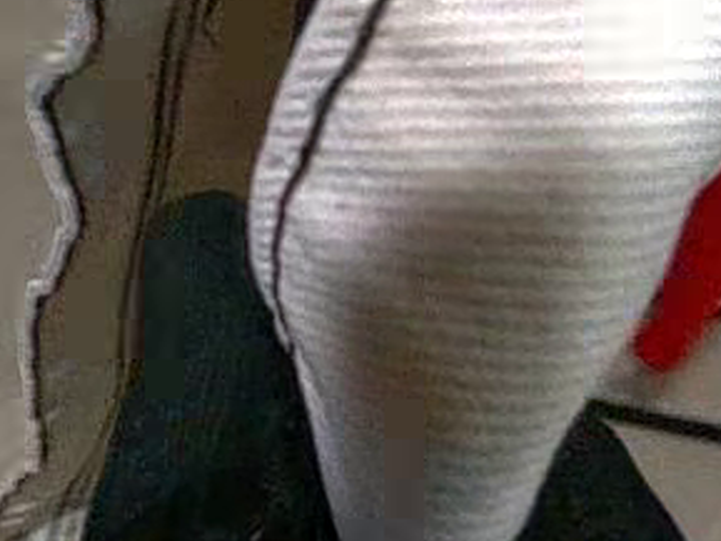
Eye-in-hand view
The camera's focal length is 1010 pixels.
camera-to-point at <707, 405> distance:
0.920 metres
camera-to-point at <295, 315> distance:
0.060 metres
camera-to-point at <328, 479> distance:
0.061 metres
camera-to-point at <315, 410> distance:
0.060 metres
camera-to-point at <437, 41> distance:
0.057 metres
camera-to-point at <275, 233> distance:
0.060 metres
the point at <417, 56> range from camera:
0.057 metres
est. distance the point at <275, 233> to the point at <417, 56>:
0.013 metres
